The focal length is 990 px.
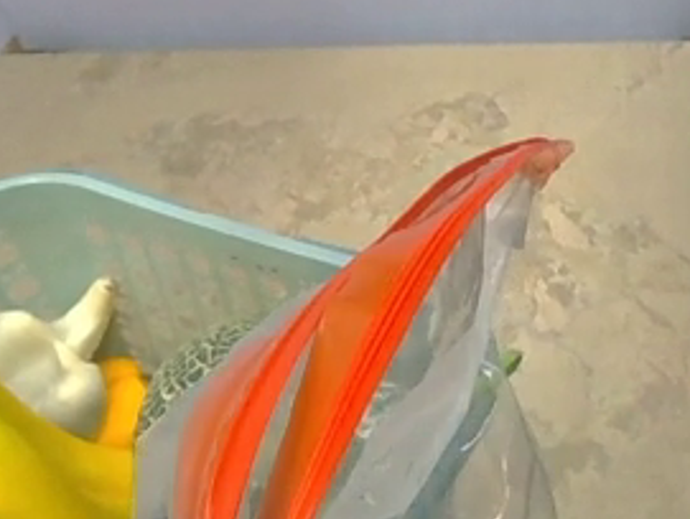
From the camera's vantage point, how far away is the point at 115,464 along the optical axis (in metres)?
0.436

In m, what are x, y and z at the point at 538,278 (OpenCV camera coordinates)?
(0.117, 0.013, 0.613)

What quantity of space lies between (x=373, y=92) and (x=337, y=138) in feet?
0.208

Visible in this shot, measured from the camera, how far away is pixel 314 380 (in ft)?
0.348

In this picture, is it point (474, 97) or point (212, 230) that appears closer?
point (212, 230)

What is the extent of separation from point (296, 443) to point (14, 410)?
0.334 meters

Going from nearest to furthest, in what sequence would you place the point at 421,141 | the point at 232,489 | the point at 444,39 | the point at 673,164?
the point at 232,489 → the point at 673,164 → the point at 421,141 → the point at 444,39

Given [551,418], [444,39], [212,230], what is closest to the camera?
[212,230]

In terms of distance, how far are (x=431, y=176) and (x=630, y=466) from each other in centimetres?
27.6

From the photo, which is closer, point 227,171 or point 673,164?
point 673,164

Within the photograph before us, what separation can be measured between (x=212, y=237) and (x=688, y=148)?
38.0 centimetres

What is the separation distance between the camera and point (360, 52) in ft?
2.802

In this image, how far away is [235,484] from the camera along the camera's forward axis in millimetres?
97

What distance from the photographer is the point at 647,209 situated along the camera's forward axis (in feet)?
2.106

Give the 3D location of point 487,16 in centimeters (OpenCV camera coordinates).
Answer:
(11.8, -20.1, 85.6)

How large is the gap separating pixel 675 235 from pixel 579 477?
7.48 inches

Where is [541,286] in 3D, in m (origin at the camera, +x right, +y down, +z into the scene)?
(0.117, 0.017, 0.607)

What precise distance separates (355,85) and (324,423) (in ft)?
2.402

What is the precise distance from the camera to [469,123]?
2.456 ft

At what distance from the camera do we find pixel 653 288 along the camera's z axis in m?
0.589

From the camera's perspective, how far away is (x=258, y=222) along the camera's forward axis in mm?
706

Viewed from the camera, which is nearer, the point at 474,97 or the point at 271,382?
the point at 271,382

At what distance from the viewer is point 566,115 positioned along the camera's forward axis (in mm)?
731
